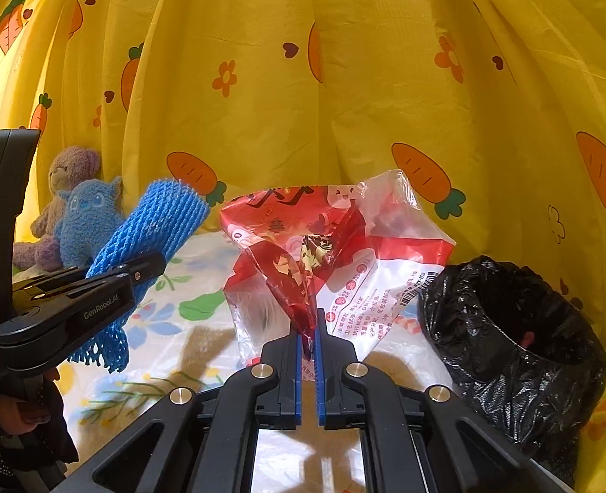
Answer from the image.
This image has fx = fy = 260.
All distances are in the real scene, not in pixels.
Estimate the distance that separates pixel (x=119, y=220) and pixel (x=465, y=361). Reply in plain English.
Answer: approx 671 millimetres
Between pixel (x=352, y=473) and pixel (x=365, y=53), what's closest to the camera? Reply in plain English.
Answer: Pixel (x=352, y=473).
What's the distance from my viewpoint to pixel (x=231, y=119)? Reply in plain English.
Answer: Somewhere near 480 millimetres.
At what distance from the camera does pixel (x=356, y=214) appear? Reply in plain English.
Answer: Somewhere near 155 millimetres.
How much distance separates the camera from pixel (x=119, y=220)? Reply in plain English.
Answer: It's roughly 494 millimetres from the lens.
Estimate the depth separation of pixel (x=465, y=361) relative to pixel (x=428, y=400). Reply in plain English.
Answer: Just about 163 millimetres.
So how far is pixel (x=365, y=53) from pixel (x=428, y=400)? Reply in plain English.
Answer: The distance is about 530 millimetres.
